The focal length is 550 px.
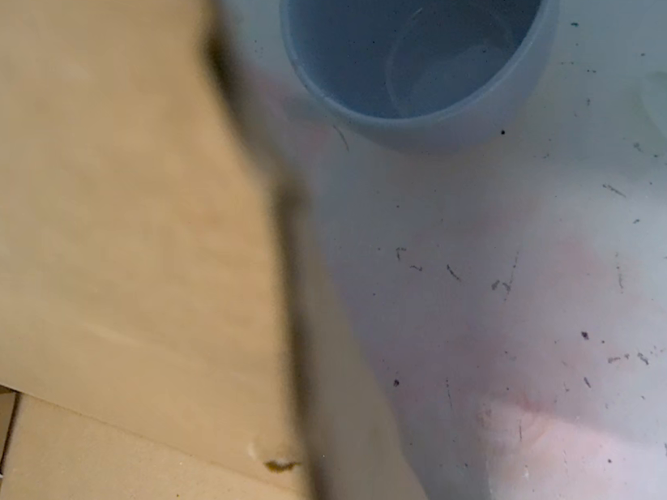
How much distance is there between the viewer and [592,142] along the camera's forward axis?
260 millimetres

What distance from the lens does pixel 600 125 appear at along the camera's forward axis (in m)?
0.259

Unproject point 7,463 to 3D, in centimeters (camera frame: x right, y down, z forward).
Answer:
(-19.8, 12.5, 36.2)

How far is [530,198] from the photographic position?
267 millimetres

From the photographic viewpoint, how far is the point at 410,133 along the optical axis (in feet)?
0.731

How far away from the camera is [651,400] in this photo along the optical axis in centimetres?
22.6

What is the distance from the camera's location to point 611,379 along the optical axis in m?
0.235

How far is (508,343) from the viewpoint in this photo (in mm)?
259

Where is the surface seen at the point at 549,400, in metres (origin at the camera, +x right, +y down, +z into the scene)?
(0.103, 0.067, 0.245)

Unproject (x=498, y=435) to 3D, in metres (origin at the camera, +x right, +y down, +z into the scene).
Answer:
(0.081, 0.084, 0.252)

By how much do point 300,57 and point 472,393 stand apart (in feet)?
0.545

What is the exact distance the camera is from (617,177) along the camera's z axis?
25.1 cm

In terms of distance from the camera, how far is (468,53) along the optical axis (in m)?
0.293

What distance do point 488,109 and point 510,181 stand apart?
64 mm

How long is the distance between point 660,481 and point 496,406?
0.077m
